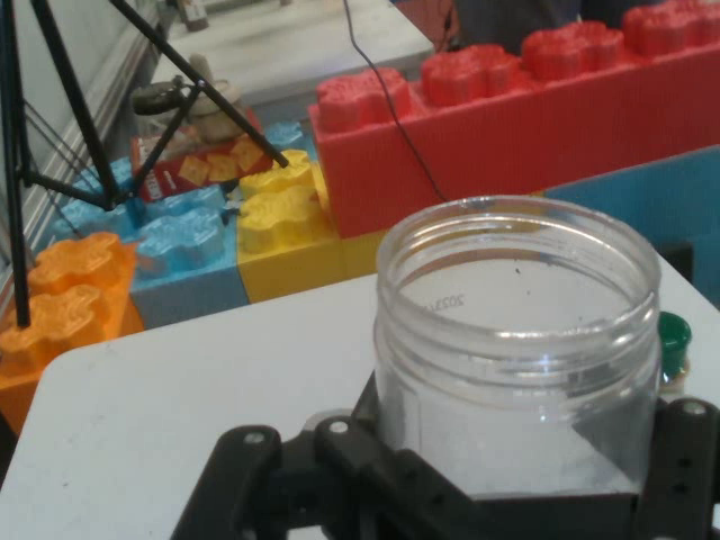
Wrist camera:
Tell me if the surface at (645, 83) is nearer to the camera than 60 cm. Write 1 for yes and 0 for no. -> 0
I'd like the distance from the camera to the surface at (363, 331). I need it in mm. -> 611 mm
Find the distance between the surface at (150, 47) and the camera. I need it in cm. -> 209.3 cm
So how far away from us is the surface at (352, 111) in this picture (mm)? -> 857 mm
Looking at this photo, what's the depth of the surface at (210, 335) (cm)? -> 64.4 cm
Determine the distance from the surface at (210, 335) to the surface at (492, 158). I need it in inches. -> 18.2 in
